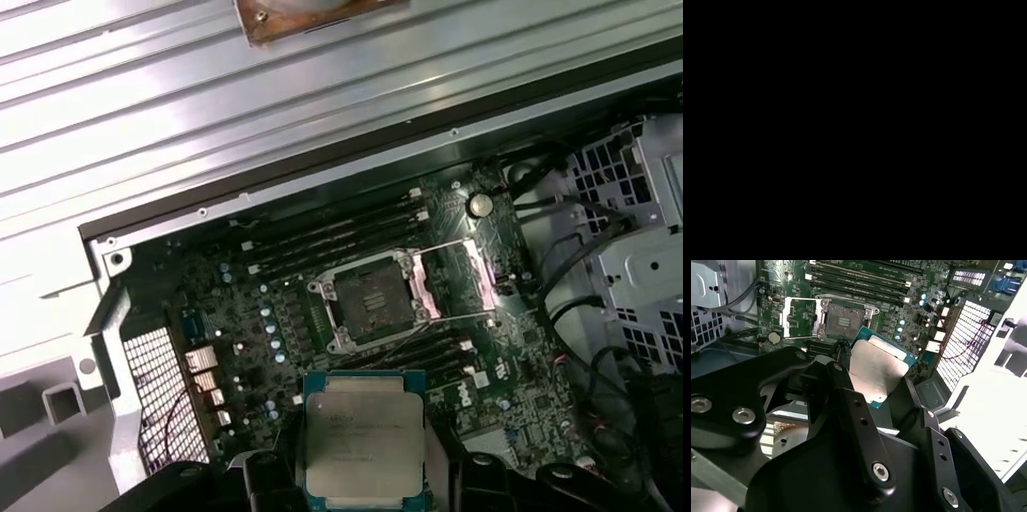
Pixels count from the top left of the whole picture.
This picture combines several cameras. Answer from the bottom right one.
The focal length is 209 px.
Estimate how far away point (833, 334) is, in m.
0.354
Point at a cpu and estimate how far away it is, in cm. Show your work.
Location: (880, 362)
Opposite edges: (851, 354), (898, 383)
Size in the image = √((898 − 851)² + (383 − 354)²) = 55 px
Physical size ≈ 4.2 cm
Distance from the camera = focal length × physical size ÷ size in the image = 209 × 4.2 ÷ 55 = 16.0 cm
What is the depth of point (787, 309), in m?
0.290
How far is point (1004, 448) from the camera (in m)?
0.521
